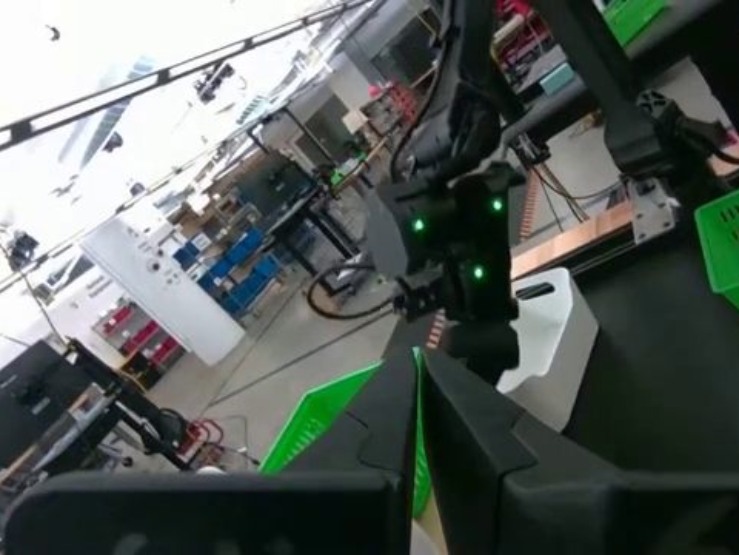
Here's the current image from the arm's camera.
point 214,161 z distance from camera:
15.8 feet.
depth reading for point 265,409:
11.5 feet.
sensor-to-point 493,196 distance:
1.4 feet.
